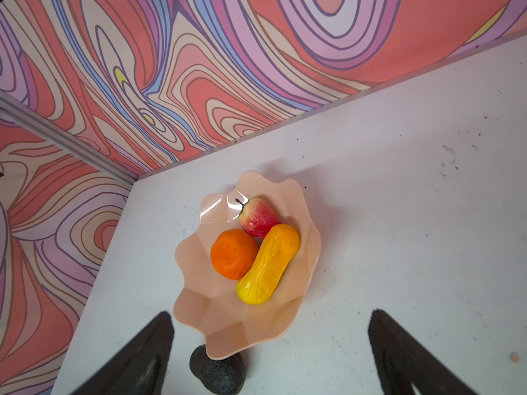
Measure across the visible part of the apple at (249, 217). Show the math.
Real size: about 5.2 cm
Edge pixels: (241, 225), (266, 203)
Size in the image = sqrt((266 - 241)^2 + (225 - 203)^2) = 33 px
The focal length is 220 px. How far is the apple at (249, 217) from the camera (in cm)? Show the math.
Distance = focal length * real size / size in the image = 220 * 5.2 / 33 = 34.7 cm
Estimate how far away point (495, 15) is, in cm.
34.3
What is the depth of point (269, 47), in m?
0.417
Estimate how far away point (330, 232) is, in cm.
33.7
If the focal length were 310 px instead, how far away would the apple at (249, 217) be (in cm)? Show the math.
Distance = focal length * real size / size in the image = 310 * 5.2 / 33 = 48.8 cm
